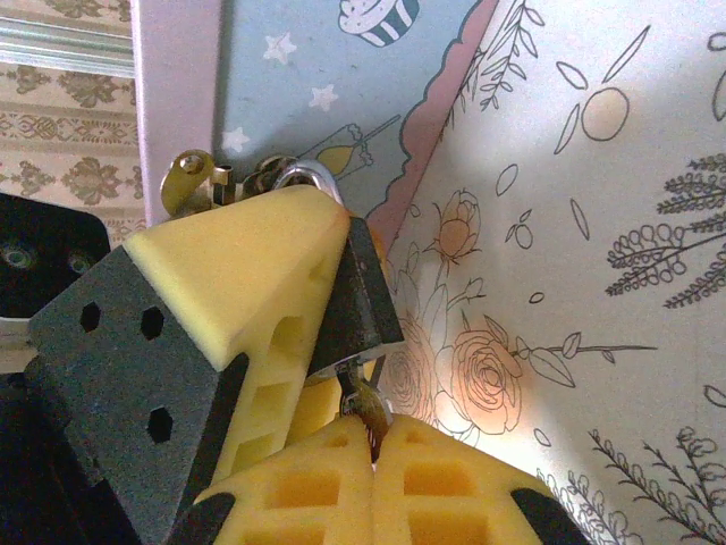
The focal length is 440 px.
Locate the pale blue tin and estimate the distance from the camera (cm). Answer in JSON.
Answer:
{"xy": [306, 68], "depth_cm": 9.6}

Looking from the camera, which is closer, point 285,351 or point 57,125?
point 285,351

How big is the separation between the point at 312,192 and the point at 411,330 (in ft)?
0.214

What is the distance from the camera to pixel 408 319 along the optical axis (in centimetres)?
14.3

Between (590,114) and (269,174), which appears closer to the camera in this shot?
(590,114)

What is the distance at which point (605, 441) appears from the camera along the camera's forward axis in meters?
0.081

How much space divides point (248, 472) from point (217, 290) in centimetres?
3.0

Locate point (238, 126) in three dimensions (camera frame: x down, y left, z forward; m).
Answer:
(-0.033, 0.029, 0.101)

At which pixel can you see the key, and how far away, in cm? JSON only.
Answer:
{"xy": [365, 405], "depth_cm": 8.9}

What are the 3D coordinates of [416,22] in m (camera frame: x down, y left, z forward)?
(-0.055, -0.011, 0.097)

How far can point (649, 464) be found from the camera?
0.241ft

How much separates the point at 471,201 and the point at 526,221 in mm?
20

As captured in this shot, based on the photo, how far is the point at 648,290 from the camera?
7.2 cm

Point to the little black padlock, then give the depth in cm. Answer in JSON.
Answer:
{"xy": [361, 298], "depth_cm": 8.9}

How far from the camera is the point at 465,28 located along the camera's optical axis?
102 mm

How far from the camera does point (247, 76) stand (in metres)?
0.094

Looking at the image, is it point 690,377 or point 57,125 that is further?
point 57,125

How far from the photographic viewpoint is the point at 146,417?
0.075 metres

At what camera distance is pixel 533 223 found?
94 millimetres
